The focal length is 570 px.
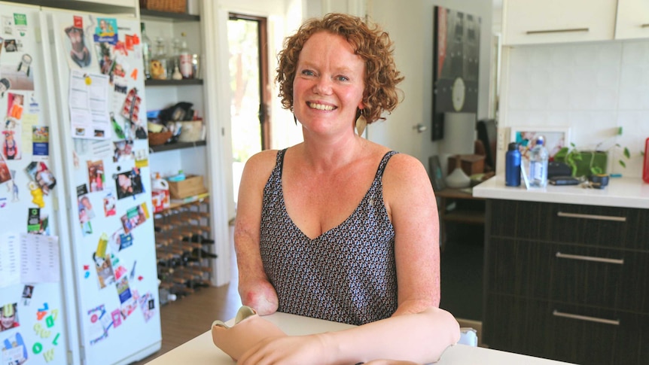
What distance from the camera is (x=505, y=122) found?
2.92 meters

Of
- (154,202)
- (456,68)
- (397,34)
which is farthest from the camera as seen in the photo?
(456,68)

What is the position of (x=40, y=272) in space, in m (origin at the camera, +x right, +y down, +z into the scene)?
(-1.13, 0.36, 2.26)

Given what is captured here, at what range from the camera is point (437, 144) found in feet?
16.4

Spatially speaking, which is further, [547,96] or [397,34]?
[397,34]

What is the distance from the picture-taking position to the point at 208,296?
12.1 feet

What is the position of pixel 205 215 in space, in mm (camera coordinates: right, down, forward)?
(-792, 220, 3752)

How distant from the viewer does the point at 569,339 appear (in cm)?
246

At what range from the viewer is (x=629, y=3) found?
92.3 inches

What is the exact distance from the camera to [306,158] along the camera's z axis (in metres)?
1.35

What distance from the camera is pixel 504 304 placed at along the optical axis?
2.55m

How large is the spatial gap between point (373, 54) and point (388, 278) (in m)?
0.49

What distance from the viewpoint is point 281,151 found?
55.9 inches

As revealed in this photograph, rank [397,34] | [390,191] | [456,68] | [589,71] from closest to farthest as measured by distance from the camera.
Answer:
[390,191], [589,71], [397,34], [456,68]

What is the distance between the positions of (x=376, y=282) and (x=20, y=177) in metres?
1.62

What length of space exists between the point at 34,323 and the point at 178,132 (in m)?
1.57

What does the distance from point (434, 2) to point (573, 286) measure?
10.0ft

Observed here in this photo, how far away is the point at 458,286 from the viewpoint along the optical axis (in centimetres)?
364

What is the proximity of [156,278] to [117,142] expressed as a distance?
729mm

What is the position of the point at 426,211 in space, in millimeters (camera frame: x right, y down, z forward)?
(216, 61, 1198)

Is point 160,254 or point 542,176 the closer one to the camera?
point 542,176

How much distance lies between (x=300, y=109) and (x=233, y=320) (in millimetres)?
466

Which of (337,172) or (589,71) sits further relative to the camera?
(589,71)
